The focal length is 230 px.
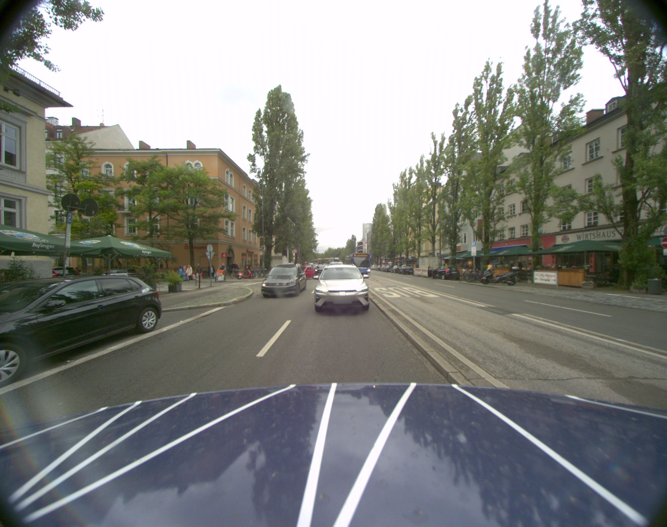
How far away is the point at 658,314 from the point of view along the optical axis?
8.01 meters

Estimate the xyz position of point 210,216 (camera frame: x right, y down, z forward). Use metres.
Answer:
(-16.63, -6.70, 31.33)

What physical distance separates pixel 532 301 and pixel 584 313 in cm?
245

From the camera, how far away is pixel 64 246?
7.62 m

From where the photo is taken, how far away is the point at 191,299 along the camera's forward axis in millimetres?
11115

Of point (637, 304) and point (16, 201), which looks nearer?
point (637, 304)

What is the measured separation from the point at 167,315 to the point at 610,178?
31754mm

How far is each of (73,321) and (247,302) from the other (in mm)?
6926

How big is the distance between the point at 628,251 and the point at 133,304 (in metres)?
22.3

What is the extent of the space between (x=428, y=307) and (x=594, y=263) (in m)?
23.0

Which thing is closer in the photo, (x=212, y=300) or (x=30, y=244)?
(x=30, y=244)

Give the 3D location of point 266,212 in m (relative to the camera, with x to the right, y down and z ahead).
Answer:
(-9.62, -7.53, 33.04)

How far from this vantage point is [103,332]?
4.53 m

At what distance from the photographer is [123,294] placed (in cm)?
528

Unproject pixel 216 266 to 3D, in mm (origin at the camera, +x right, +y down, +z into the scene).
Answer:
(-15898, 93, 31325)

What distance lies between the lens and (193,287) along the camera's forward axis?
674 inches

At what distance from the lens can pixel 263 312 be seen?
851cm

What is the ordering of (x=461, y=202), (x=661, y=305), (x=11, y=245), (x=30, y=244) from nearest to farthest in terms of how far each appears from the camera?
(x=11, y=245) < (x=30, y=244) < (x=661, y=305) < (x=461, y=202)

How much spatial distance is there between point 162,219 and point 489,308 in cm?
3777

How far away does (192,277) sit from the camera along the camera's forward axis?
28908mm

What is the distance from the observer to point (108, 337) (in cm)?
466

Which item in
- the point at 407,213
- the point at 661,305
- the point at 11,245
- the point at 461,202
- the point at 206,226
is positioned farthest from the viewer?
the point at 407,213

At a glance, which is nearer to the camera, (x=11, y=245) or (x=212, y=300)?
(x=11, y=245)
